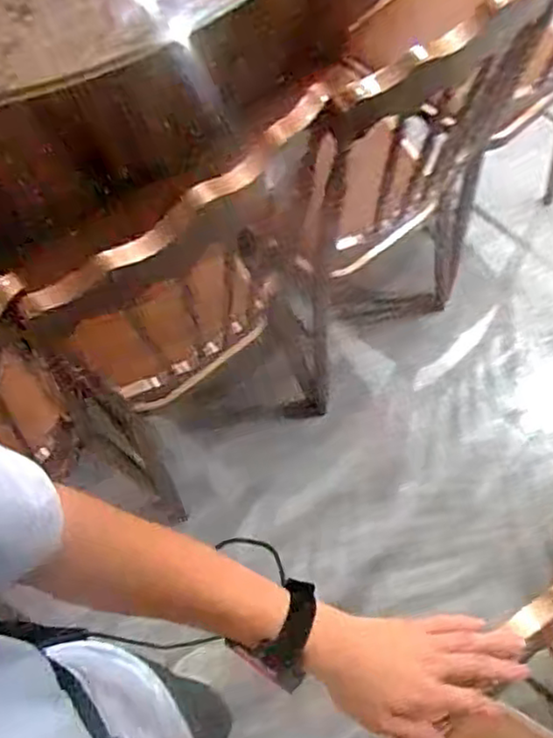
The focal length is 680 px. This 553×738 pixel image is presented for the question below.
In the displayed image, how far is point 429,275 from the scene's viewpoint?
1.699 metres

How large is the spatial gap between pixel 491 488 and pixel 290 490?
458 mm

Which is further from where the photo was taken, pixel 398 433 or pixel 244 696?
pixel 398 433

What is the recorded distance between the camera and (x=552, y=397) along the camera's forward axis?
5.274 ft

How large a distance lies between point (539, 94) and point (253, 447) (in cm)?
87.1

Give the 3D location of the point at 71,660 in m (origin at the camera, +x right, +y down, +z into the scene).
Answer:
(-0.172, 0.242, 0.543)

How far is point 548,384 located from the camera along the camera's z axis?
1.622 meters

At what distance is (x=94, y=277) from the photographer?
2.393 feet

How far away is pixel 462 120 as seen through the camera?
1.069 meters

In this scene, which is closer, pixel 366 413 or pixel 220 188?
pixel 220 188

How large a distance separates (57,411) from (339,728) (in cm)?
82.7

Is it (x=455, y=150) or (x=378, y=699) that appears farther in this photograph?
(x=455, y=150)

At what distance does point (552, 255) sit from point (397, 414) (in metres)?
0.591

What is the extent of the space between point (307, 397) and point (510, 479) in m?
0.502

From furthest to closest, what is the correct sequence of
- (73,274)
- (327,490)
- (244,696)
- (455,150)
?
1. (327,490)
2. (244,696)
3. (455,150)
4. (73,274)

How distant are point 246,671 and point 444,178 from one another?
0.986 meters

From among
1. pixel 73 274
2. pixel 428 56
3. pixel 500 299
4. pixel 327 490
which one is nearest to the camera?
pixel 73 274

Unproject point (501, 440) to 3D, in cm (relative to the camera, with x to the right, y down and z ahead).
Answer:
(52.9, 16.9, 155.3)

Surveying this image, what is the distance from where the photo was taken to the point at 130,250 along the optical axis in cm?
72.5

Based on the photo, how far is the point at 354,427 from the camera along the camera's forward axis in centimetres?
155.8

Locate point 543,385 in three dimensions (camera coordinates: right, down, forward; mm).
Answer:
(648, 43, 1620)

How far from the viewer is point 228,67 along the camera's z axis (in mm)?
1127

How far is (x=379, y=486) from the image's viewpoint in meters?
1.509
